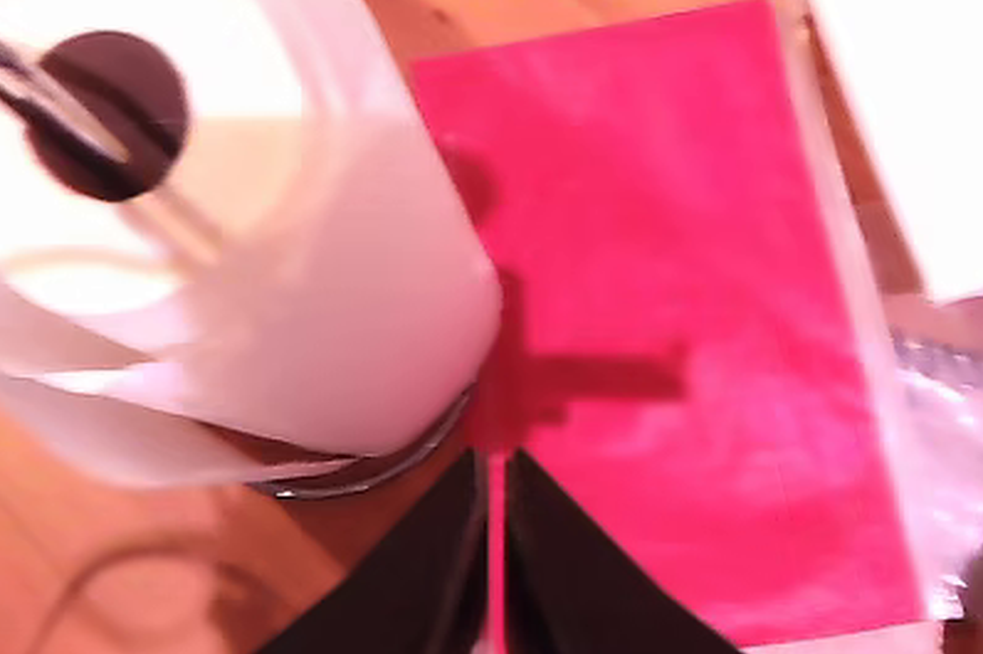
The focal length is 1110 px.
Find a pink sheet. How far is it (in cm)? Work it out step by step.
Location: (675, 368)
Edges: (480, 385), (843, 299)
Apparent size = √((843 − 480)² + (385 − 299)²) = 373 px
Real size ≈ 14.8 cm
Distance from the camera = focal length × real size / apparent size = 1110 × 14.8 / 373 = 44.0 cm
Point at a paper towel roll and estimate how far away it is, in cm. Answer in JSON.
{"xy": [287, 156], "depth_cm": 23.0}
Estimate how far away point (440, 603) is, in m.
0.093
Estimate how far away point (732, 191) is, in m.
0.458
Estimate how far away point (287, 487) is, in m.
0.448
